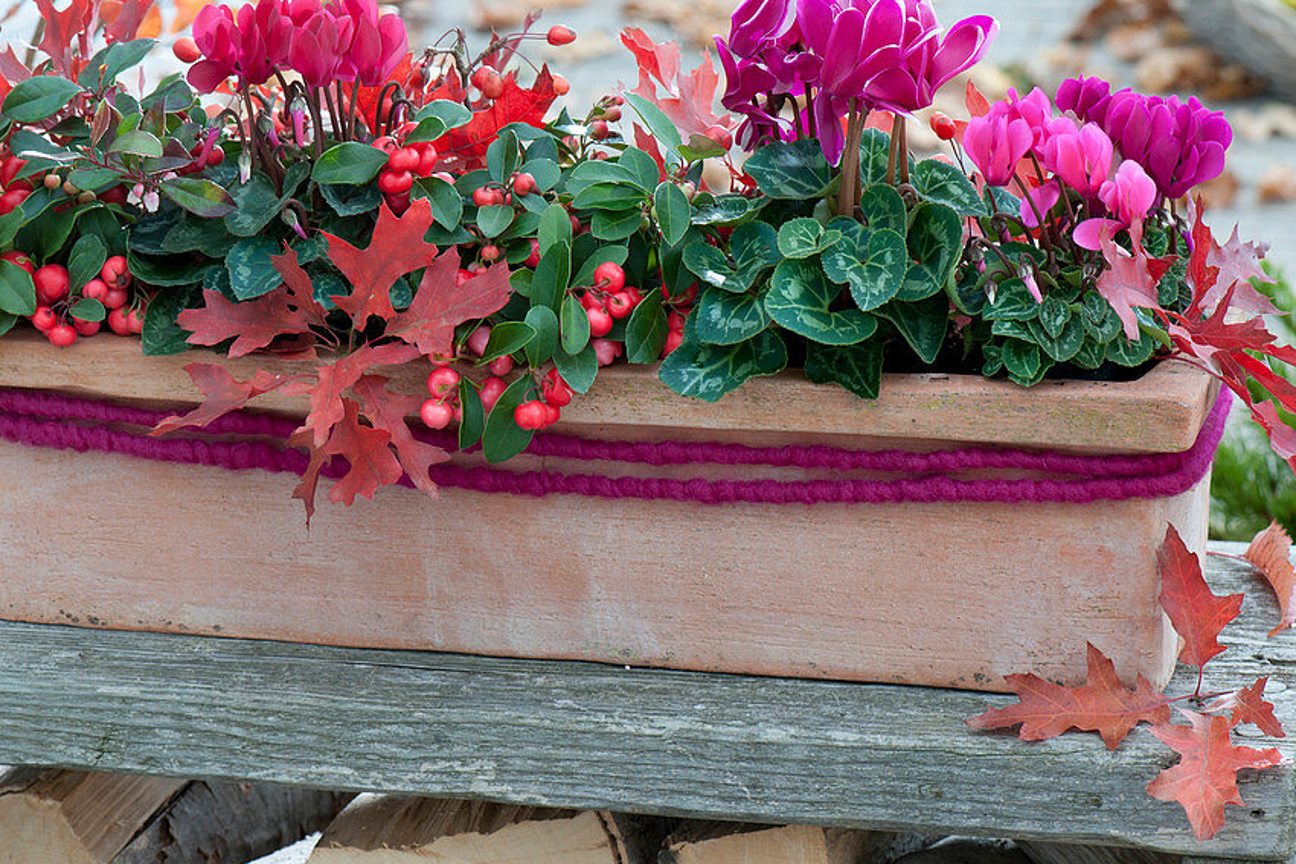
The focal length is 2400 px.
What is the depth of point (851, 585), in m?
1.06
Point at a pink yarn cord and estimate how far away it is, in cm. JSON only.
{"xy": [269, 453], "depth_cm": 108.3}
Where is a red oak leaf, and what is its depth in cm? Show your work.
Position in the image: (1077, 706)
Edges: (970, 718), (1168, 698)
Size in pixels = √((1168 - 970)² + (718 - 698)²) = 199 px
Real size ≈ 8.4 cm
Depth = focal length × real size / size in pixels = 2400 × 8.4 / 199 = 101.3 cm
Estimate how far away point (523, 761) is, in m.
1.05
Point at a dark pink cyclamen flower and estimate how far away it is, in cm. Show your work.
Position in the image: (1170, 137)
Edges: (1107, 112), (1225, 165)
Size in pixels = √((1225 - 1107)² + (165 - 112)²) = 129 px
Real size ≈ 5.4 cm
Depth = focal length × real size / size in pixels = 2400 × 5.4 / 129 = 100.5 cm
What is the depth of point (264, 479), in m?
1.10
